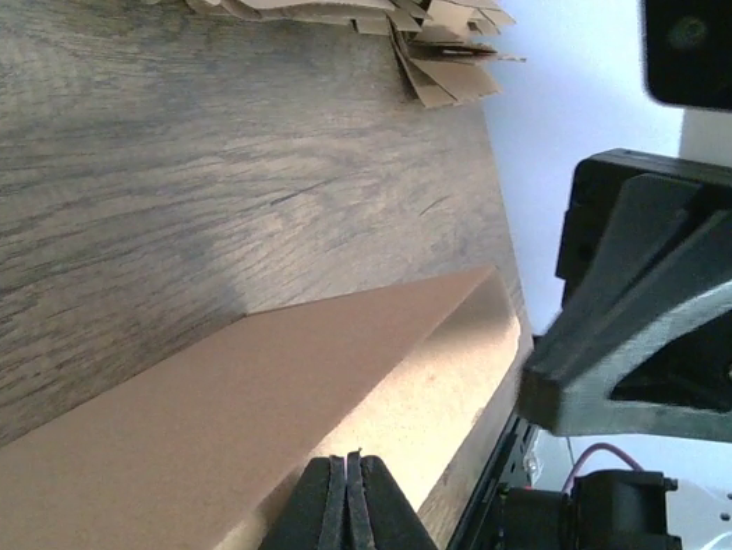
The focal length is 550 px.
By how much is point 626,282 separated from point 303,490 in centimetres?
9.6

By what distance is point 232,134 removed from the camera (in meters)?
0.28

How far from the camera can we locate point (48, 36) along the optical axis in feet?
0.66

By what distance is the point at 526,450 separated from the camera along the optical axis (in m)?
0.61

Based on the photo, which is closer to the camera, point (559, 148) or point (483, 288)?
point (483, 288)

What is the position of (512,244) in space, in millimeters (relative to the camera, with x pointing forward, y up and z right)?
(680, 37, 179)

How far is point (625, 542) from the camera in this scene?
16.24 inches

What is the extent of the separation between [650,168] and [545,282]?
0.59 m

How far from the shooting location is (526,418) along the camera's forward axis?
0.404ft

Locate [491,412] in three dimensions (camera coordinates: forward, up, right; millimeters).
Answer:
(555, -139, 126)

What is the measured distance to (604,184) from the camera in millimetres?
176

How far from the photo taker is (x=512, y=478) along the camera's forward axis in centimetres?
55.1

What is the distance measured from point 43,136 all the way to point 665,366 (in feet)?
0.72

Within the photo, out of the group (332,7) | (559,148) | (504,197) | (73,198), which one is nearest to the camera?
(73,198)

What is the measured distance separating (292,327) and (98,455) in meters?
0.09

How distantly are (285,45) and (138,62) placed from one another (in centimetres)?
11.7

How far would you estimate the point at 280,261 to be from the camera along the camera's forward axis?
0.30m

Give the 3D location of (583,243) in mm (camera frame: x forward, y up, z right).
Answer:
(186, 10, 73)

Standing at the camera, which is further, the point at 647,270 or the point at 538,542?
the point at 538,542

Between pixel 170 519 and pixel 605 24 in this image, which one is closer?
pixel 170 519

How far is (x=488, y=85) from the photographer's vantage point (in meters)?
0.54

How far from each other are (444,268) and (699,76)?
0.35 m

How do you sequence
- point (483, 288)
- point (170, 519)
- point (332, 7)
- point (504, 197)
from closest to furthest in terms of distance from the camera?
1. point (170, 519)
2. point (483, 288)
3. point (332, 7)
4. point (504, 197)
